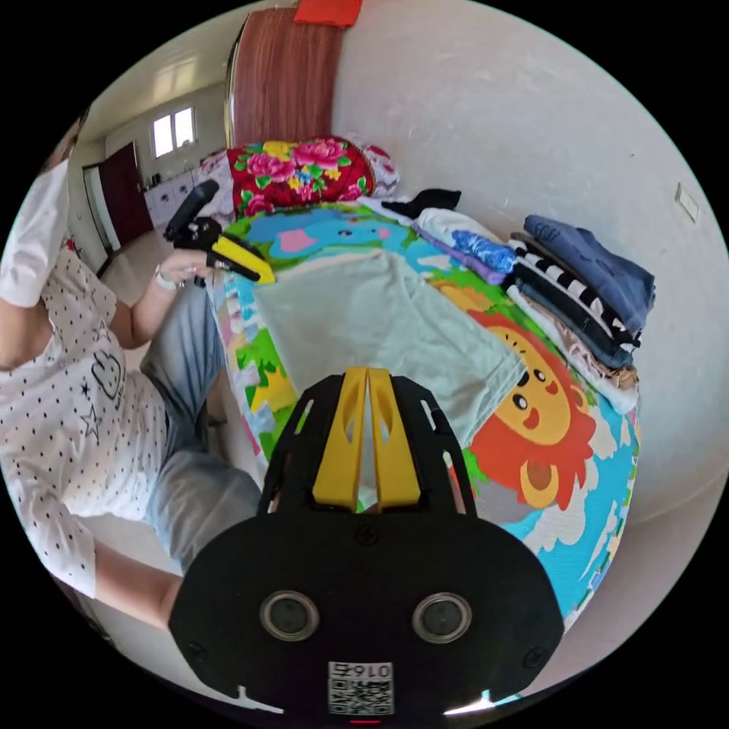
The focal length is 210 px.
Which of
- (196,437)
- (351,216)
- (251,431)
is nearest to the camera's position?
(251,431)

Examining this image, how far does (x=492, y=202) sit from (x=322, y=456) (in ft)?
3.75

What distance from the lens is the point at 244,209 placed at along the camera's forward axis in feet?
2.20

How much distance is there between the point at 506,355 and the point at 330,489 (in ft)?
1.38

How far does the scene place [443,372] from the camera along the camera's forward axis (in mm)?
321

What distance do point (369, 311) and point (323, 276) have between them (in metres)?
0.17

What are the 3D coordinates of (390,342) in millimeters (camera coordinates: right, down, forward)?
(38, -48, 348)

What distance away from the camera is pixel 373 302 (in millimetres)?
402

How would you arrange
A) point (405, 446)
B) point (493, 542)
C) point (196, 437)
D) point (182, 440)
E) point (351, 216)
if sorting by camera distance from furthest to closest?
point (351, 216), point (196, 437), point (182, 440), point (405, 446), point (493, 542)

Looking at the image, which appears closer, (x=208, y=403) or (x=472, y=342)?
(x=472, y=342)

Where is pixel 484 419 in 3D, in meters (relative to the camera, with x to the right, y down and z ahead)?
(0.178, 0.073, 0.292)

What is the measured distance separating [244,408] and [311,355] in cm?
13.3

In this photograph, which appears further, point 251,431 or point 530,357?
point 530,357

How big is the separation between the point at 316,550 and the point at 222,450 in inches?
40.81

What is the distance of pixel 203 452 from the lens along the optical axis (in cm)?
49.5

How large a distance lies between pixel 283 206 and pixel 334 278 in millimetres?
689

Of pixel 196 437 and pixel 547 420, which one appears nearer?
pixel 547 420

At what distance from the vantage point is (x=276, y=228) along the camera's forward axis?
0.65 m

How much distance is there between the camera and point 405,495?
5.9cm

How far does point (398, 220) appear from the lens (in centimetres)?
77.7

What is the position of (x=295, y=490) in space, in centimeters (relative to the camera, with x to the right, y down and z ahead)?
(-2.3, 3.7, 5.9)

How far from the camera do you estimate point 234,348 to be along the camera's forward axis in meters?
0.34

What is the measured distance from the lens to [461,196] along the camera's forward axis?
773 millimetres
